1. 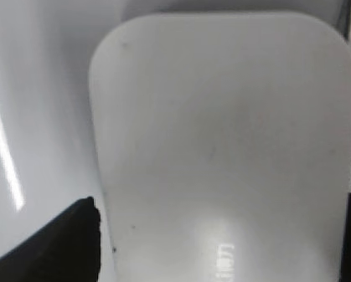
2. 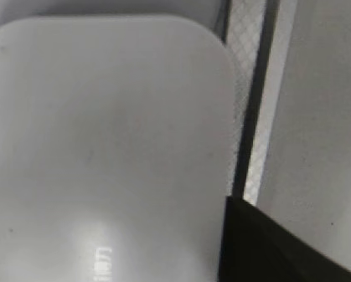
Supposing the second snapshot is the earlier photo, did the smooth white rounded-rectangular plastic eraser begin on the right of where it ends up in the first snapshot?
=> no
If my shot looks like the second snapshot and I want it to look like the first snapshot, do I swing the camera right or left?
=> left
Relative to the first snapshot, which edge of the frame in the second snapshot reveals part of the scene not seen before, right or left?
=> right
